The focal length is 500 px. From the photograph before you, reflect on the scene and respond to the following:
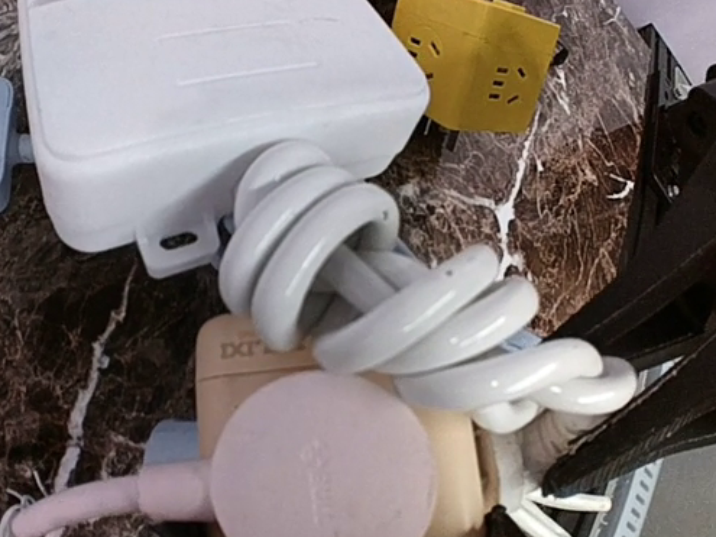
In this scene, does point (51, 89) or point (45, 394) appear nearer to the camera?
point (51, 89)

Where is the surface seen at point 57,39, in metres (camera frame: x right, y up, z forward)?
(-0.054, 0.042, 0.072)

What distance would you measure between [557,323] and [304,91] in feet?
0.792

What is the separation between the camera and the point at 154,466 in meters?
0.076

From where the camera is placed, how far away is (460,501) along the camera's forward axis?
0.083m

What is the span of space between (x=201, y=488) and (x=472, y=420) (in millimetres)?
51

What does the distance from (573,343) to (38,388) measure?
160 mm

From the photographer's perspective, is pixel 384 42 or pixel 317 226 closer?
pixel 317 226

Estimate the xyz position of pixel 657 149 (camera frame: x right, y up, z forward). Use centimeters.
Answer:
(28.3, 11.3, 40.2)

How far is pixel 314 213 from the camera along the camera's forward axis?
0.238ft

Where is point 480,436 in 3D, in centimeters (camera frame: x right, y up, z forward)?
(2.4, -3.3, 9.2)

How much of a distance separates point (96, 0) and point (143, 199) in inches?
1.74

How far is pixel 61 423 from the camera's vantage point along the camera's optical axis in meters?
0.142

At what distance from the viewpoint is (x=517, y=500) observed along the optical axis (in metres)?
0.093

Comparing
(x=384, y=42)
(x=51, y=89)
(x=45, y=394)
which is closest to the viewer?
(x=51, y=89)

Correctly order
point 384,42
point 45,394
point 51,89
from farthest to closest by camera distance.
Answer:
point 45,394
point 384,42
point 51,89

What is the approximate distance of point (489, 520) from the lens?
87 millimetres

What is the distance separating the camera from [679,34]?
0.527 m

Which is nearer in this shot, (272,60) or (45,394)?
(272,60)

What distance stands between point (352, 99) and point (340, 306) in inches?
1.49

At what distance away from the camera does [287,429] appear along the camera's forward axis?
74 mm

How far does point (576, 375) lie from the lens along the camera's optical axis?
0.251ft

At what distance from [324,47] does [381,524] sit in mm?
86
